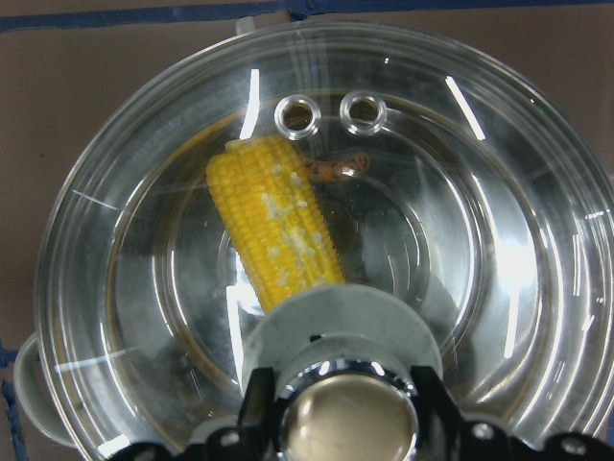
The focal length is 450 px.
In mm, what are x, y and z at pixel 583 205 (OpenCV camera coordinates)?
(113, -10, 183)

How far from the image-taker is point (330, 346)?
0.455ft

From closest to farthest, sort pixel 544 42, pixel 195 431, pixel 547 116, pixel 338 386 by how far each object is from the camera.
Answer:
1. pixel 338 386
2. pixel 547 116
3. pixel 195 431
4. pixel 544 42

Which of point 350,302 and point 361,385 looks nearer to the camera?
point 361,385

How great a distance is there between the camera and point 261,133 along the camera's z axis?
0.218 m

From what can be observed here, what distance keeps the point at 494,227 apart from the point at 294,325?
0.148 meters

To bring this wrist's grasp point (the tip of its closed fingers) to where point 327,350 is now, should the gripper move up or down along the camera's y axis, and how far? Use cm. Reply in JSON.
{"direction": "up", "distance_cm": 2.1}

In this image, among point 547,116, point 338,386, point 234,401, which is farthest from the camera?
point 234,401

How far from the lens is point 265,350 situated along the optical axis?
0.150m

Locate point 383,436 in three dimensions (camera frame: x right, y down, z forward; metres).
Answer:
(0.021, 0.059, 0.127)

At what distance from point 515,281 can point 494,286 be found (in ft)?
0.070

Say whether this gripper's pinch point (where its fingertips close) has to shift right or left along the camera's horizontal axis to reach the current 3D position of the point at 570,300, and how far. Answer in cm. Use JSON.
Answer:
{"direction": "right", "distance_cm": 10.4}

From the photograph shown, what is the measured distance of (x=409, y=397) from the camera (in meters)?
0.129

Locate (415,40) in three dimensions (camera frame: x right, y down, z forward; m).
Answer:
(0.042, -0.075, 0.176)

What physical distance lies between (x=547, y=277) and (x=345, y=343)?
0.388ft

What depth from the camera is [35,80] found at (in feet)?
0.986

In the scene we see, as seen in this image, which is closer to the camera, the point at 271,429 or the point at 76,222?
the point at 271,429

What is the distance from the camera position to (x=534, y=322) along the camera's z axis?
21.7 cm

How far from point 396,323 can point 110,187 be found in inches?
4.98

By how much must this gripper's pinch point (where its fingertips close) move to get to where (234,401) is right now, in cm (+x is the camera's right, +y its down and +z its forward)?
(-5.6, 4.5, 10.7)

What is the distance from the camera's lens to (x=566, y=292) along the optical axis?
19.8 centimetres

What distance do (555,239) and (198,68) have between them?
16.8 cm

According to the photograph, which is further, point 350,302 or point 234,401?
point 234,401

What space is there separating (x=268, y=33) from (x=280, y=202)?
0.079 m

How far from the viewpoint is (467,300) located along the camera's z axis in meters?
0.274

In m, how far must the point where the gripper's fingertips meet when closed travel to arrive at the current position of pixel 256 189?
0.106

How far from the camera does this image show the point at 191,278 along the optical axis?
0.271 metres
